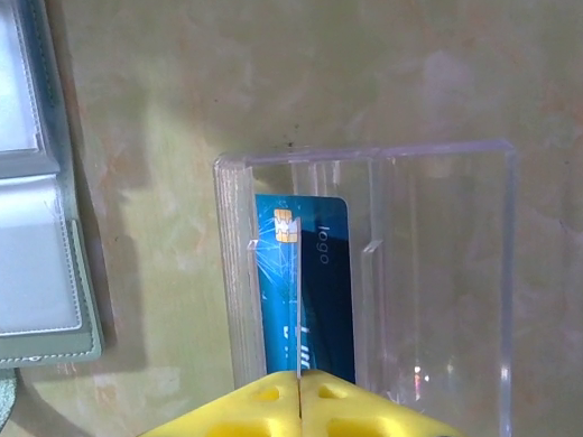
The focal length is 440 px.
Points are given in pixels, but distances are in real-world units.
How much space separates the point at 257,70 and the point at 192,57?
2.5 centimetres

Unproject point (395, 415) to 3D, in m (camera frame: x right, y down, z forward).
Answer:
(0.017, 0.032, 0.069)

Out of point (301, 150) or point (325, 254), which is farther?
point (301, 150)

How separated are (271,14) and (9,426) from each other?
20.4 centimetres

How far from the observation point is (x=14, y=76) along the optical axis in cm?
15.3

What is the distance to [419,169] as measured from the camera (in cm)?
16.6

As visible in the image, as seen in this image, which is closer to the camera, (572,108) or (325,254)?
(325,254)

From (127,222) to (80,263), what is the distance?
2.4 cm

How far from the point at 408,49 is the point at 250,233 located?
0.090 meters

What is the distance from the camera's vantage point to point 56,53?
0.163 metres

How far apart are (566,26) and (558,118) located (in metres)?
0.032

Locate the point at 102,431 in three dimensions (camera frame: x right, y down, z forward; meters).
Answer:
(-0.082, 0.092, 0.187)

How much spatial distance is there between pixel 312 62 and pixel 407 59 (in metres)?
0.035

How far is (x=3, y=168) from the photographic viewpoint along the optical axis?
0.160 metres

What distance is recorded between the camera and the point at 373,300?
0.173m

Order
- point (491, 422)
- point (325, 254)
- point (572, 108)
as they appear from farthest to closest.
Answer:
point (491, 422), point (572, 108), point (325, 254)

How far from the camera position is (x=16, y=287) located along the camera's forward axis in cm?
16.9

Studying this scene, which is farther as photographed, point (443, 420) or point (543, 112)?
point (443, 420)

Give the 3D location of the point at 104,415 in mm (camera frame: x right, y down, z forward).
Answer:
(-80, 85, 185)

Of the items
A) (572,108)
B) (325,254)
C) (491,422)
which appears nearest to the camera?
(325,254)

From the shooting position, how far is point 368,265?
0.560ft

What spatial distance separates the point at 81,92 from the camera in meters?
0.165

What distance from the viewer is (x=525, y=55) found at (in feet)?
0.520
